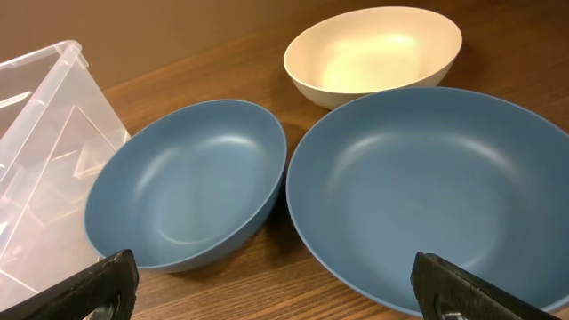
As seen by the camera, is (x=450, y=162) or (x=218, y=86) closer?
(x=450, y=162)

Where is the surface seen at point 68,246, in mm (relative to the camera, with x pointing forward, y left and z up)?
(260, 194, -80)

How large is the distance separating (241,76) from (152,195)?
237 mm

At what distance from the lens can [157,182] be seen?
0.327 m

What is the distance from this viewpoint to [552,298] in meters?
0.149

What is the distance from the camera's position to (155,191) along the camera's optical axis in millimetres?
321

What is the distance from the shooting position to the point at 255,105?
30.8 cm

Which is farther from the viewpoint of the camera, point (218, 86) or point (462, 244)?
point (218, 86)

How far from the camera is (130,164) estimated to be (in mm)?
319

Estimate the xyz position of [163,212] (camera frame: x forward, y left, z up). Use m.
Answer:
(0.302, 0.125, -0.056)

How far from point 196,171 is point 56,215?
133 millimetres

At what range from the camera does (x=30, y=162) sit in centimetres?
22.3

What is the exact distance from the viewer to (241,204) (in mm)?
284

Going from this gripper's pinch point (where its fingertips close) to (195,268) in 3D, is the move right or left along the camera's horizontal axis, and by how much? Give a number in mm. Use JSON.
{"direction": "left", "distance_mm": 75}

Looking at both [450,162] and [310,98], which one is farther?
[310,98]

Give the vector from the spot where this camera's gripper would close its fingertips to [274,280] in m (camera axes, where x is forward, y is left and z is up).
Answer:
(0.131, 0.006, -0.061)

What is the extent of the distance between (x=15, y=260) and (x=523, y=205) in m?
0.372

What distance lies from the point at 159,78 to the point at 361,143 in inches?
16.16

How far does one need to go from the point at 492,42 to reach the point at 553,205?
0.259 metres

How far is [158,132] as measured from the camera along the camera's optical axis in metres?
0.339

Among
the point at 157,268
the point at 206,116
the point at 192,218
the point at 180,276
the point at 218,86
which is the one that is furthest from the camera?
the point at 218,86

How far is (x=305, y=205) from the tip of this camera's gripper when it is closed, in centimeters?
14.0

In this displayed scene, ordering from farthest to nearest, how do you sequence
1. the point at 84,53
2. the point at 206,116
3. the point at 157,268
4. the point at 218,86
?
the point at 84,53
the point at 218,86
the point at 206,116
the point at 157,268

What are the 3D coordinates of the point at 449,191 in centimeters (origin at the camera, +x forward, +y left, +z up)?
(24.1, -14.1, -2.7)

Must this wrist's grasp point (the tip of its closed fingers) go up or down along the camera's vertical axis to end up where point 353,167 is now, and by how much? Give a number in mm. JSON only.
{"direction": "up", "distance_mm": 26}

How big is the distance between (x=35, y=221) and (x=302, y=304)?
0.219 m

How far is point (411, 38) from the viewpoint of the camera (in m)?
0.385
